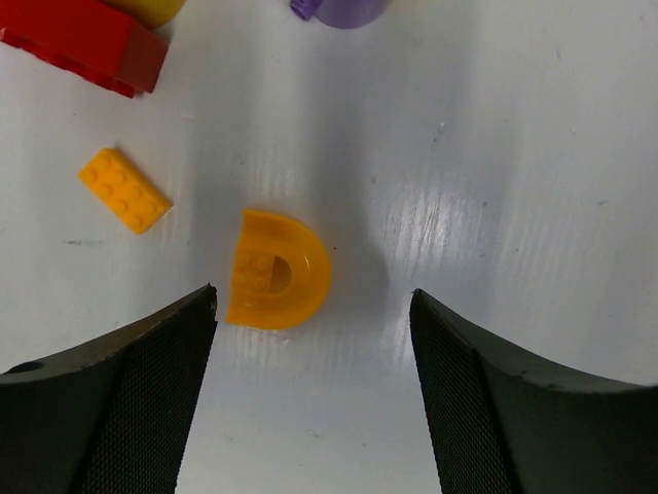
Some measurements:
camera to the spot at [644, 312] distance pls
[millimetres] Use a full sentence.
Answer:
The camera sees the spot at [644, 312] at a depth of 182 mm.
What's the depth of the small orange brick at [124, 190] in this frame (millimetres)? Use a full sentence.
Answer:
From the look of it, the small orange brick at [124, 190] is 156 mm from the camera.
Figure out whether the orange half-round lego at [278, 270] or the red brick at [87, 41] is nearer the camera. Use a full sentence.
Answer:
Of the red brick at [87, 41] and the orange half-round lego at [278, 270], the one in front from the camera's view is the red brick.
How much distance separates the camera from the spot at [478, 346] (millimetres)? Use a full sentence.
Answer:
The picture puts the spot at [478, 346] at a depth of 92 mm.
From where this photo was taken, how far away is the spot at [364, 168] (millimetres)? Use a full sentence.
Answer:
The camera's distance to the spot at [364, 168] comes out to 164 mm.
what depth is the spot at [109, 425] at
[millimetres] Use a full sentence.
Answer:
The spot at [109, 425] lies at roughly 79 mm from the camera.
